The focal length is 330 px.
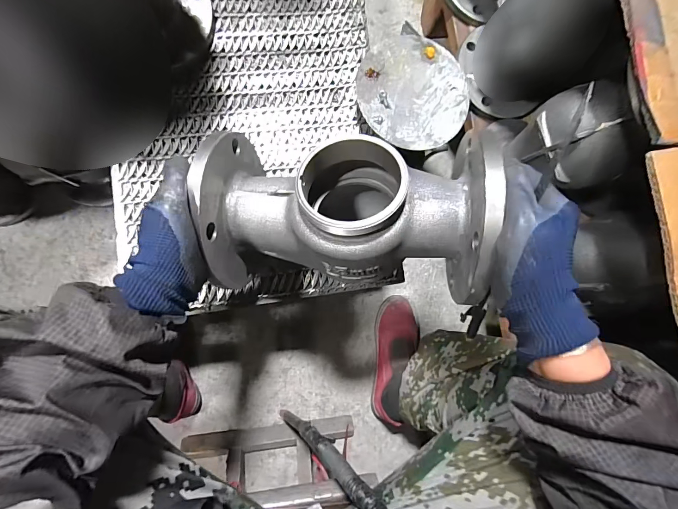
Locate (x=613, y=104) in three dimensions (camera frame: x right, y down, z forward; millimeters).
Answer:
(318, -174, 382)

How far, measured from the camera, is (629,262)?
1.255 ft

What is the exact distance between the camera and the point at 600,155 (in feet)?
1.33

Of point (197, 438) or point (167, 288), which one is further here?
point (197, 438)

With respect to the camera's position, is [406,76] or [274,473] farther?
[274,473]

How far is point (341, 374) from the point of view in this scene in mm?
669

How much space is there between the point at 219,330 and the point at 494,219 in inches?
21.91

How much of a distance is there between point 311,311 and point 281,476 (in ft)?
1.05

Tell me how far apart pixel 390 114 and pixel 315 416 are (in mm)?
564

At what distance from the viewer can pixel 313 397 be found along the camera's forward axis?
65.8 cm

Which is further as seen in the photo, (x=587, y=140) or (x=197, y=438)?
(x=197, y=438)

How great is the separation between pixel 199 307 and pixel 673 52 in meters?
0.59

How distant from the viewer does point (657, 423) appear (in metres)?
0.20

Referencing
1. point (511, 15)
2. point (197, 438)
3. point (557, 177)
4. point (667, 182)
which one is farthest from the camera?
point (197, 438)

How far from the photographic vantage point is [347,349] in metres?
0.67

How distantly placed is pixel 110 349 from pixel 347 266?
0.642ft

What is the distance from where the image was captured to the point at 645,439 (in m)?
0.20

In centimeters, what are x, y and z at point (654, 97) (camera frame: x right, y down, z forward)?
(29.1, -14.4, 30.3)

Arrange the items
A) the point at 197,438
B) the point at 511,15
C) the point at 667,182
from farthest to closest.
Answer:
the point at 197,438 → the point at 511,15 → the point at 667,182

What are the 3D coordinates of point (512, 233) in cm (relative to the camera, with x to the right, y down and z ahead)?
(12.6, -1.5, 24.0)

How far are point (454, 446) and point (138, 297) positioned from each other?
13.02 inches

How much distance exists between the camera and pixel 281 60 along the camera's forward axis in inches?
19.53

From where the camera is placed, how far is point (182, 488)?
0.32 m
